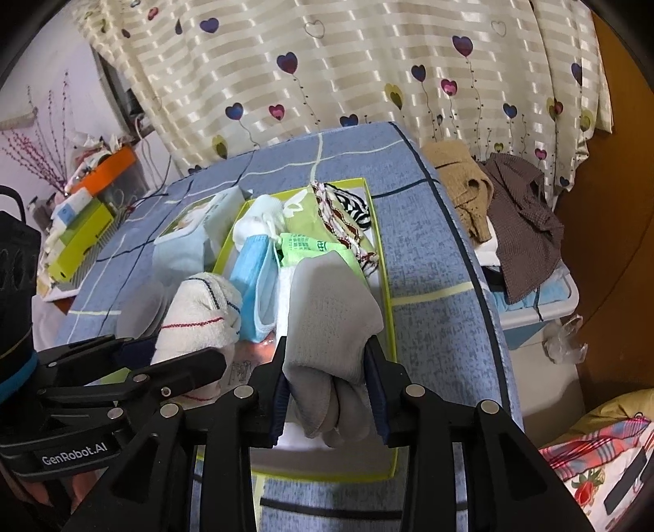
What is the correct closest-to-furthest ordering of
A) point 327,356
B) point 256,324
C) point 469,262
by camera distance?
point 327,356, point 256,324, point 469,262

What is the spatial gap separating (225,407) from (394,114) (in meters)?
0.703

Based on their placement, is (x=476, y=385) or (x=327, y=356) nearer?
(x=327, y=356)

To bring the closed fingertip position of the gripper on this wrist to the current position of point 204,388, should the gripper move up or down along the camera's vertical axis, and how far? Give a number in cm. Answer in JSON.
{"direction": "down", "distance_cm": 2.3}

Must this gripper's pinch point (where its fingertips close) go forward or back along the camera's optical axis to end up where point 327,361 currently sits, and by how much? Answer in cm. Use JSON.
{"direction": "back", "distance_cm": 3.8}

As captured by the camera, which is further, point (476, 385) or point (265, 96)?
point (265, 96)

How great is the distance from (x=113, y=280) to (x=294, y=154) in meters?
0.447

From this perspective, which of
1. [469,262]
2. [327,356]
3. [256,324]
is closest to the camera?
[327,356]

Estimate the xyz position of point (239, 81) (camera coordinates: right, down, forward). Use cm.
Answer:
(-21.6, -48.9, 45.6)

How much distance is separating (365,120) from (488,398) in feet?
2.118

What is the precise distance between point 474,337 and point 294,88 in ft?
2.206

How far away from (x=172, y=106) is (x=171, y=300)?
2.124 ft

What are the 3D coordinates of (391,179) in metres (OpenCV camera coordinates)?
(0.087, -0.132, 0.308)

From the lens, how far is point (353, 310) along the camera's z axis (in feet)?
0.347

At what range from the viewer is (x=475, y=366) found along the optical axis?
0.139 m

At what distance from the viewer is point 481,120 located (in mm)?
516

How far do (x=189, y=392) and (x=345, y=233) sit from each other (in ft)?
0.519

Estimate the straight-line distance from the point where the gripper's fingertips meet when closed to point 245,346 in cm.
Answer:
7.2

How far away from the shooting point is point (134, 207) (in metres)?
0.629

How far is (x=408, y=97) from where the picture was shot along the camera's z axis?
473mm

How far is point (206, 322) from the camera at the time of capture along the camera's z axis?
0.122 metres

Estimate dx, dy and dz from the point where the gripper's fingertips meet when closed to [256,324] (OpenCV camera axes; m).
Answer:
(-0.049, -0.005, 0.037)

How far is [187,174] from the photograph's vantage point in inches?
24.15

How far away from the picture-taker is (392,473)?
0.306ft

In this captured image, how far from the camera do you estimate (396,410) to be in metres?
0.071

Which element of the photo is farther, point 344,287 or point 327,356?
point 344,287

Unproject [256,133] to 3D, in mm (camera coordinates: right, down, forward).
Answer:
(-180, -371, 553)
